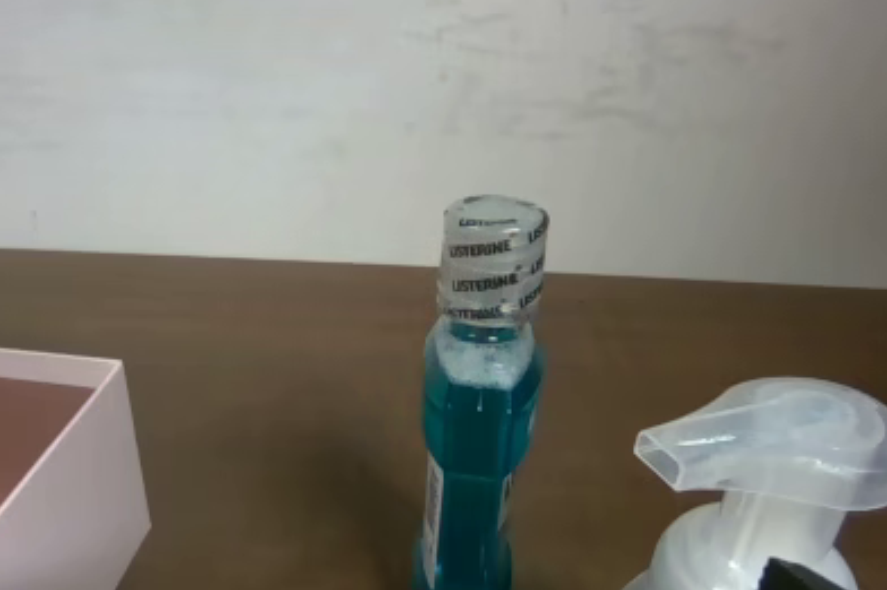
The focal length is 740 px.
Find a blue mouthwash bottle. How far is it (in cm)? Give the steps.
Position in the image: (480, 351)
Opposite edges: (425, 434), (527, 439)
Size in the image = √((527 − 425)² + (439 − 434)²) = 102 px
True size ≈ 3.1 cm
Depth = focal length × true size / size in the image = 740 × 3.1 / 102 = 22.5 cm
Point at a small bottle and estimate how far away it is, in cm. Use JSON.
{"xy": [793, 441], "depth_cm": 13.9}
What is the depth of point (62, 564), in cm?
26.7
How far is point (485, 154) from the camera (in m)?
0.568
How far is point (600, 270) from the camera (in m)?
0.606
